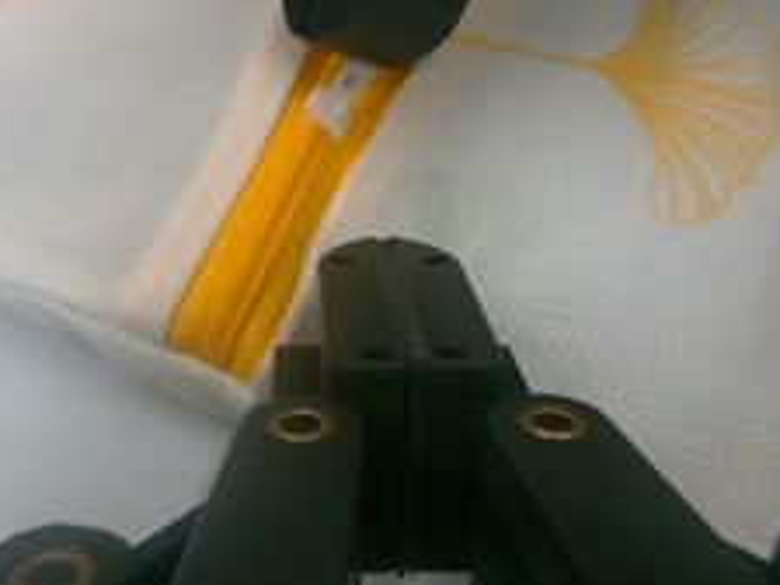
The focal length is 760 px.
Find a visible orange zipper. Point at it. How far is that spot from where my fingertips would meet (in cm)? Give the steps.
Where the fingertips would meet: pixel (368, 298), depth ≈ 10.8 cm
Visible orange zipper: pixel (245, 283), depth ≈ 11.3 cm
Forward = object depth - fingertip depth = 11.3 - 10.8 = 0.5 cm
Right of the fingertips ≈ -1.8 cm
Down from the fingertips ≈ -0.2 cm
Distance = √(forward² + right² + down²) = √(0.5² + (-1.8)² + (-0.2)²) = 1.9 cm
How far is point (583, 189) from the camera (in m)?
0.120
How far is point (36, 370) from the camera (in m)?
0.112
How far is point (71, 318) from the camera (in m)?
0.111
